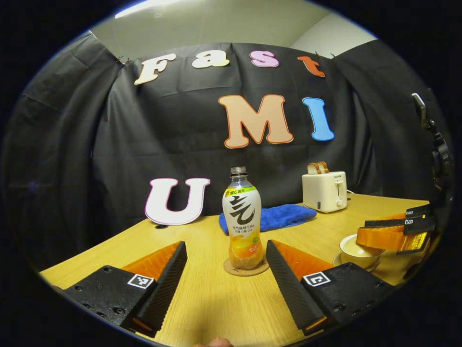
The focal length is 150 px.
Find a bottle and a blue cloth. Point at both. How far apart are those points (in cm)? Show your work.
Bottle: pixel (241, 204), depth ~ 21.6 cm
Blue cloth: pixel (284, 216), depth ~ 47.5 cm
Gap across the image ~ 20.6 cm
Depth gap = 47.5 - 21.6 = 25.9 cm
Straight-line distance = sqrt(gap across the image**2 + depth gap**2) = sqrt(20.6**2 + 25.9**2) = 33.1 cm
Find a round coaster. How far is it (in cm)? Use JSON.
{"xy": [235, 271], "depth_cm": 22.8}
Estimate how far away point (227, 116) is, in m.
0.749
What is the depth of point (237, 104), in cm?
73.9
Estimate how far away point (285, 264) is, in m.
0.091
